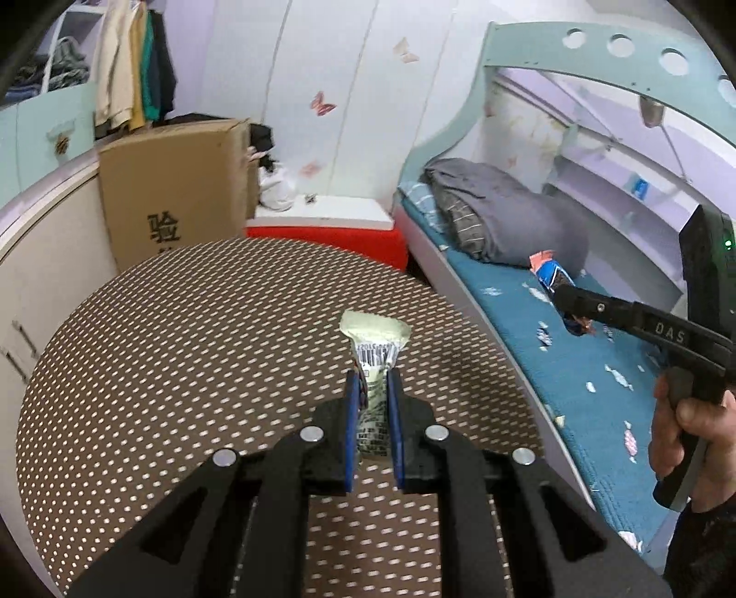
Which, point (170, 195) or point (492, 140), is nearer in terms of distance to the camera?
point (170, 195)

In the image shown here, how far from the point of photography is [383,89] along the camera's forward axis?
1100mm

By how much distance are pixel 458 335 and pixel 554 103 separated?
1967 millimetres

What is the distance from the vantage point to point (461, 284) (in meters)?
1.000

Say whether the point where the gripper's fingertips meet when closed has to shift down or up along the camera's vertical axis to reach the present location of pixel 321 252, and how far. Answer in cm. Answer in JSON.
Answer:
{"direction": "up", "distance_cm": 11.5}

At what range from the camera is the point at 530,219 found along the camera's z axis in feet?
3.563

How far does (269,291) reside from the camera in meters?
0.319

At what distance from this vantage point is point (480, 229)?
1052 millimetres

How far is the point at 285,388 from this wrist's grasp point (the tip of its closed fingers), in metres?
0.130

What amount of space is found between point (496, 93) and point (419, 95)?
50.6cm

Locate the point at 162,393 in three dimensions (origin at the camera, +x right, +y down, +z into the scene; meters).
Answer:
(-0.185, 0.076, 0.193)

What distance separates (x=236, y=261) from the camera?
350 mm

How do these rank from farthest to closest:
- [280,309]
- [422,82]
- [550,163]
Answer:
[550,163]
[422,82]
[280,309]

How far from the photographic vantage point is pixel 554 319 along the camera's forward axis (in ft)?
2.963

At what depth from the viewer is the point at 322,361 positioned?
0.263 meters

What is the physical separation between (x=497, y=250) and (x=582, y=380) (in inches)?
24.39

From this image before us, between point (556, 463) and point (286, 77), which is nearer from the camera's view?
point (556, 463)

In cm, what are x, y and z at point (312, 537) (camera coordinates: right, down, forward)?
(-4.0, 15.7, 14.3)

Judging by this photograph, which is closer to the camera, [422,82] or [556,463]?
[556,463]

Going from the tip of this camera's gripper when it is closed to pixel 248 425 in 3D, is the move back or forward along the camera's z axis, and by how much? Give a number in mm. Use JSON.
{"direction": "forward", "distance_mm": 67}

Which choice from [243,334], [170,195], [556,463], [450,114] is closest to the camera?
[243,334]

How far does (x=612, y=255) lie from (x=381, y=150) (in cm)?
150.3

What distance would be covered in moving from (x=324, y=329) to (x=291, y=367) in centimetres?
5.9

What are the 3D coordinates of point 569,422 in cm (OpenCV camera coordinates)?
(51.5, 29.7, 55.5)

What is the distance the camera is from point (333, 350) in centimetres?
27.5

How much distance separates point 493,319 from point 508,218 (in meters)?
0.509

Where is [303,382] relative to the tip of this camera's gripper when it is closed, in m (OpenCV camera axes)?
(-0.059, 0.032, 0.110)
